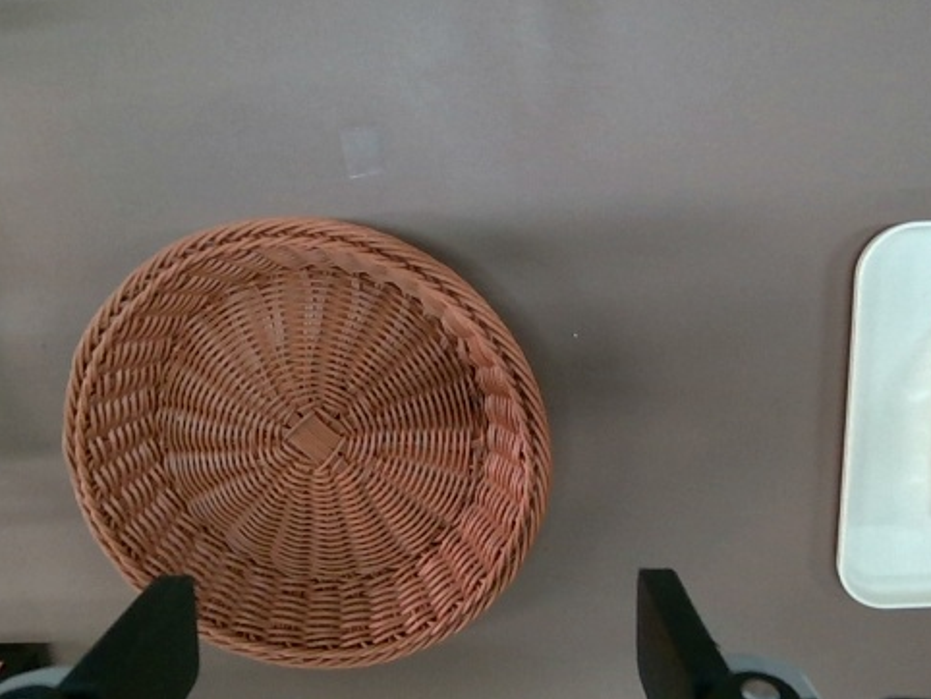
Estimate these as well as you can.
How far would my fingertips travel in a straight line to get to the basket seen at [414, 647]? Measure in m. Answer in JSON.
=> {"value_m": 0.355}
